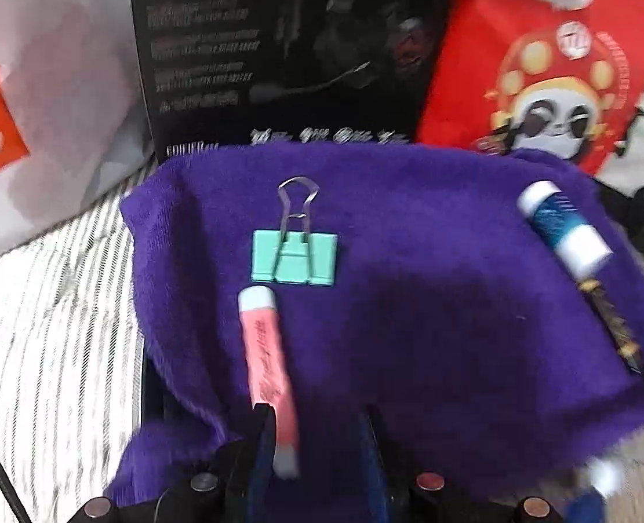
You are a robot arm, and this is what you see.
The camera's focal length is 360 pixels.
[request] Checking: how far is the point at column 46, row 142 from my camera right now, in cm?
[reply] 15 centimetres
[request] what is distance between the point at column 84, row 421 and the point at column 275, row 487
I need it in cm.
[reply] 10 centimetres
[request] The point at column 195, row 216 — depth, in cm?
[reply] 19 centimetres
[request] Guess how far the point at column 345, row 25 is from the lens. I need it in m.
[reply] 0.20 metres
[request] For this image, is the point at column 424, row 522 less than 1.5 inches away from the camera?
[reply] no
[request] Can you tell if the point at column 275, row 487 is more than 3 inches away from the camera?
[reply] yes
